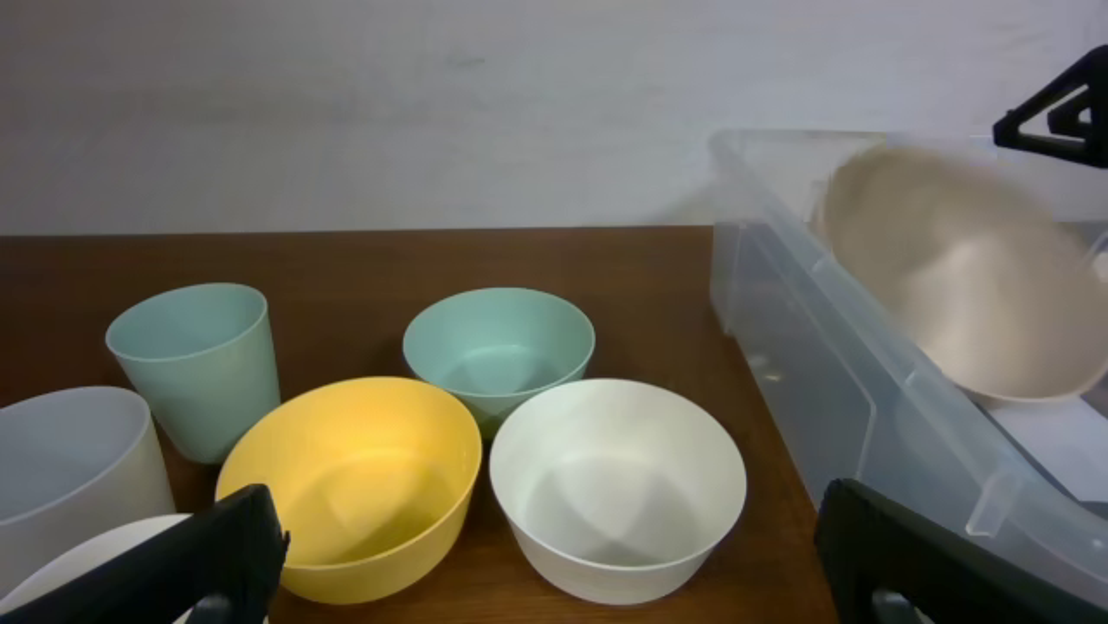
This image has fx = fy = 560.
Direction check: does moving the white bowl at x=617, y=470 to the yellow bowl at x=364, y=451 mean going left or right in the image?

left

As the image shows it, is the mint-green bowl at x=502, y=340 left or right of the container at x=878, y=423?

left

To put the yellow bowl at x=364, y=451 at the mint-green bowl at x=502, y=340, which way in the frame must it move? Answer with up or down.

up

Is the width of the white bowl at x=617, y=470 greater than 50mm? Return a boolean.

True

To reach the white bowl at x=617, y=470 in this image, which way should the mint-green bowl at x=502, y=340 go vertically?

down

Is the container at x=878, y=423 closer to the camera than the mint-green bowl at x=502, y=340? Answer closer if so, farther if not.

closer

